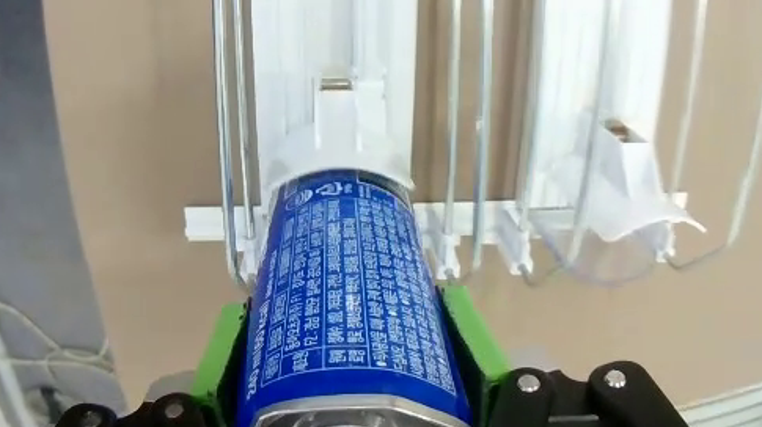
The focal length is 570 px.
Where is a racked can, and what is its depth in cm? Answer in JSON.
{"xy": [355, 418], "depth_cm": 8.7}
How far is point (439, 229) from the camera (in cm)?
25.6
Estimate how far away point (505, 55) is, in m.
0.229
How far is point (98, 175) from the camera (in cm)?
25.2
